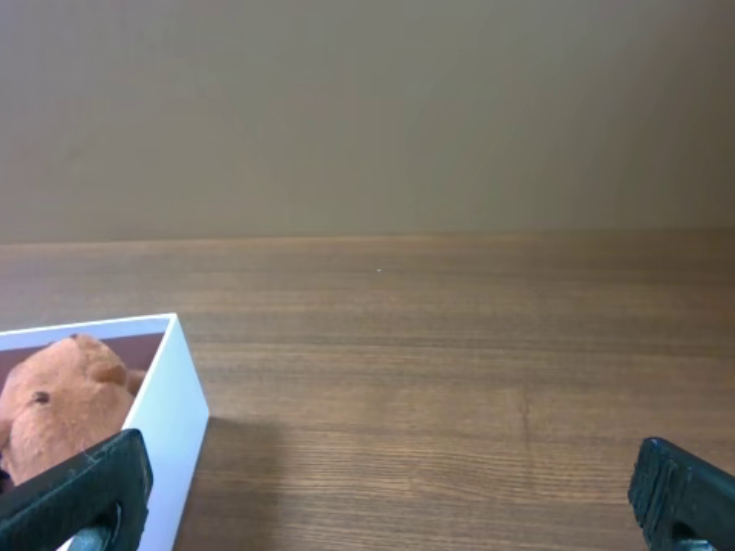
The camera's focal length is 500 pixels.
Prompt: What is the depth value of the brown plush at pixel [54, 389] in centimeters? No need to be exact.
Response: approximately 26 cm

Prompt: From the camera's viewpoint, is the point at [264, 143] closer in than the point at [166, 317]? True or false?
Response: false

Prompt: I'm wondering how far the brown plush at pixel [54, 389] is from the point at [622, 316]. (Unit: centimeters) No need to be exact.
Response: approximately 43 cm

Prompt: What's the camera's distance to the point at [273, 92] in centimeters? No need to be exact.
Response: approximately 57 cm

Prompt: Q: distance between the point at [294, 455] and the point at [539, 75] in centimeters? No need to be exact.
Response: approximately 45 cm

